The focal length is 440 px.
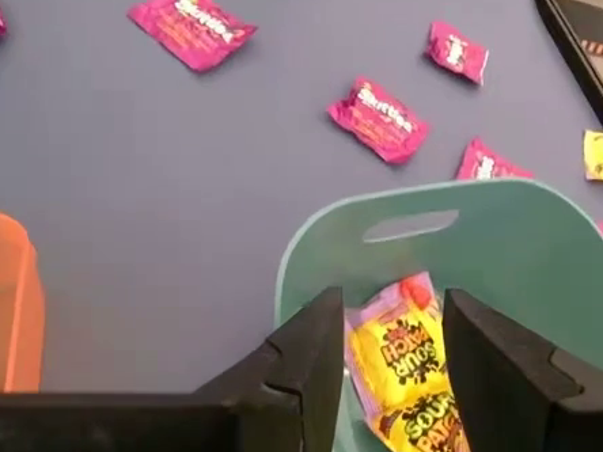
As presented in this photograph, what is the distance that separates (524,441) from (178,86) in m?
0.348

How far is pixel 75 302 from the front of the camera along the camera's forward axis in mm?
263

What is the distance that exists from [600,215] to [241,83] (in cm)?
37.0

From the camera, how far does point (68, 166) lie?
0.301 meters

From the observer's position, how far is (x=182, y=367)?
0.848 ft

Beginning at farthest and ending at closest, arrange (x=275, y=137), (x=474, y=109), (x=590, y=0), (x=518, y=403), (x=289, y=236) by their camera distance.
1. (x=590, y=0)
2. (x=474, y=109)
3. (x=275, y=137)
4. (x=289, y=236)
5. (x=518, y=403)

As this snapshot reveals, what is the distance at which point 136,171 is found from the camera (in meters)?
0.310

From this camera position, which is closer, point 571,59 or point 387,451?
point 387,451

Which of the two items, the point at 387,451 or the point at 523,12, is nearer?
the point at 387,451

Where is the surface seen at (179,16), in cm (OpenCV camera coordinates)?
(-10.1, -17.7, 38.4)

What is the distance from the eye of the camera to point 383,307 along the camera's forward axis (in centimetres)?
28.1

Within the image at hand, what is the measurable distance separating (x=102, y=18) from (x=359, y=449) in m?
0.369

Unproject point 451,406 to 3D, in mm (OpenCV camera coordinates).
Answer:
(87, 104, 243)

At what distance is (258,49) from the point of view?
1.290ft

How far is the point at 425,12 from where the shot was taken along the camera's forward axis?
489 mm

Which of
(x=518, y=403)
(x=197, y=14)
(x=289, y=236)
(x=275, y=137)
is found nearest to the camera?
(x=518, y=403)

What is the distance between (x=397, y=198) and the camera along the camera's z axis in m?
0.201

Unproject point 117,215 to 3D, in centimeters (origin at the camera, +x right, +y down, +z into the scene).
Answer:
(-11.5, -0.7, 29.3)

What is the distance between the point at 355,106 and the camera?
14.98 inches

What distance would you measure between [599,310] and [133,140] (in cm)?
31.6

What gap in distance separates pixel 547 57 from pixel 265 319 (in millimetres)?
489

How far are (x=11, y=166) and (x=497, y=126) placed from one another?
0.409 metres

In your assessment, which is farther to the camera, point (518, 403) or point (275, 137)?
point (275, 137)
